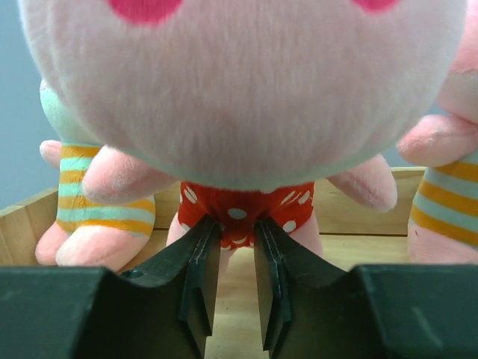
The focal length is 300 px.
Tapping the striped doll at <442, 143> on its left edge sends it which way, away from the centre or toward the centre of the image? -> away from the centre
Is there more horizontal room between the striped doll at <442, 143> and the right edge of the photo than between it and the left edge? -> no
